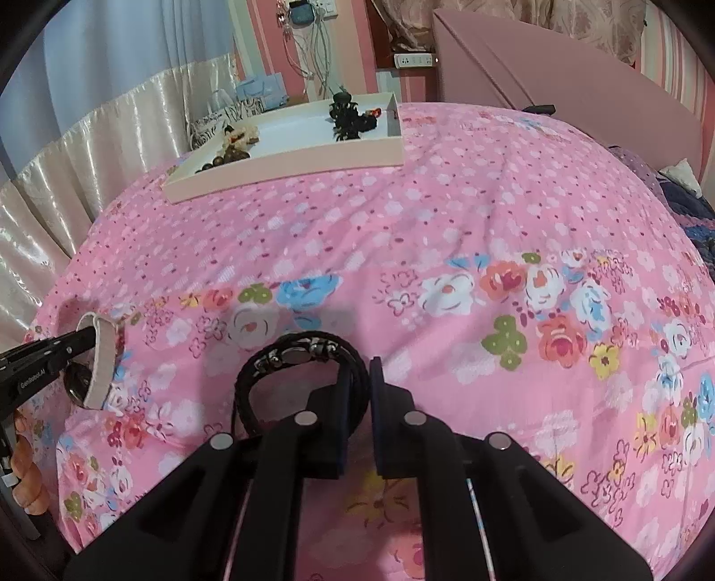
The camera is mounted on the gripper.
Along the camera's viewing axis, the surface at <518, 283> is 156 mm out.
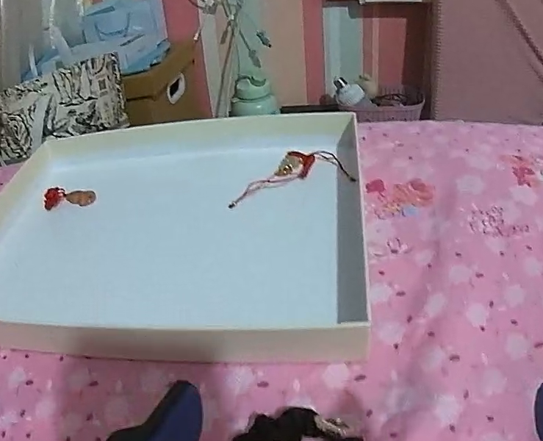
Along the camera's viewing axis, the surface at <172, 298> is 295 mm out.
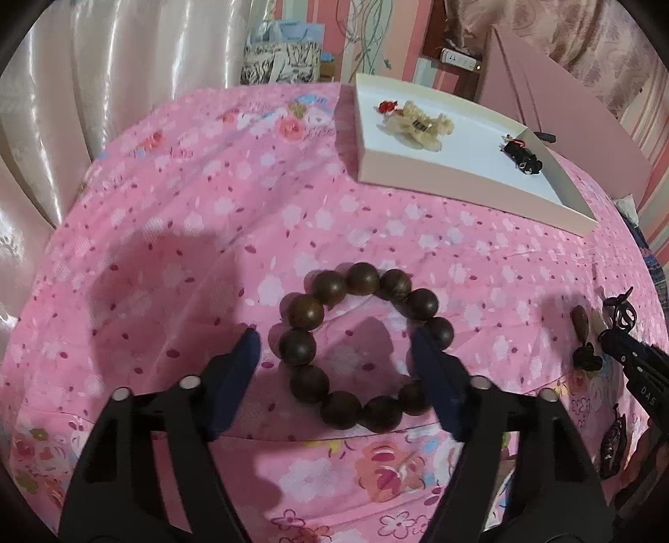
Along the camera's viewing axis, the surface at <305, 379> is 111 mm out.
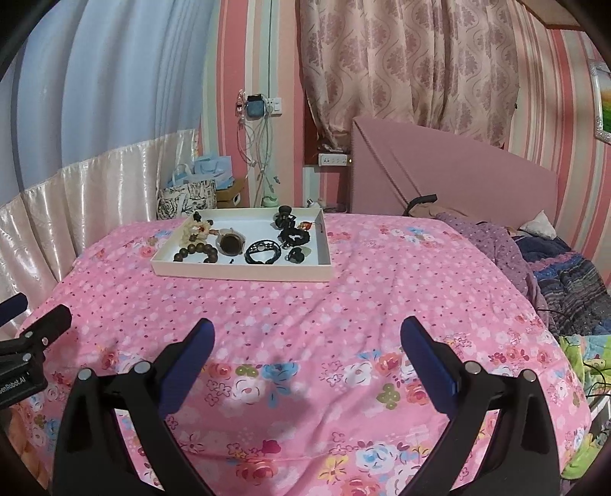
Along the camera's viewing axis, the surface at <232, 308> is 330 mm out.
